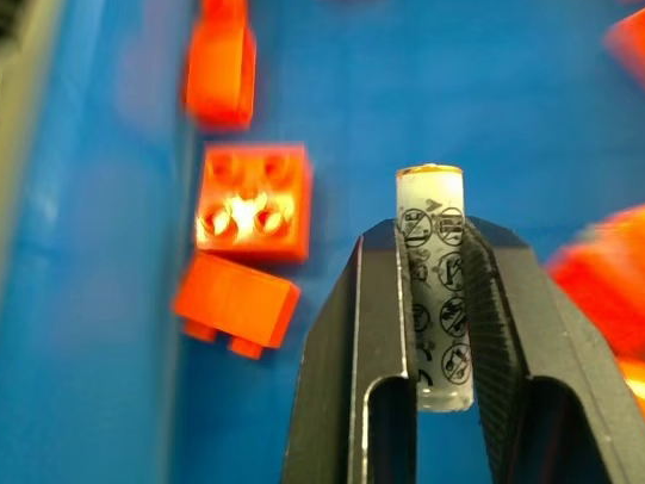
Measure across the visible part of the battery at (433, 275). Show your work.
Actual span ≈ 4.9 cm
Edges: (428, 164), (440, 412)
Span in pixels = √((440 - 428)² + (412 - 164)²) = 248 px
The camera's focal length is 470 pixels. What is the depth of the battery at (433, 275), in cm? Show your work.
Depth = focal length × actual span / span in pixels = 470 × 4.9 / 248 = 9.3 cm
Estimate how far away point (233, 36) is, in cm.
17.1
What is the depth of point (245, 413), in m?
0.136
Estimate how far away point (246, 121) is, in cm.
16.9
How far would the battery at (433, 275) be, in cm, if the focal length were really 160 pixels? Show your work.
Depth = focal length × actual span / span in pixels = 160 × 4.9 / 248 = 3.2 cm
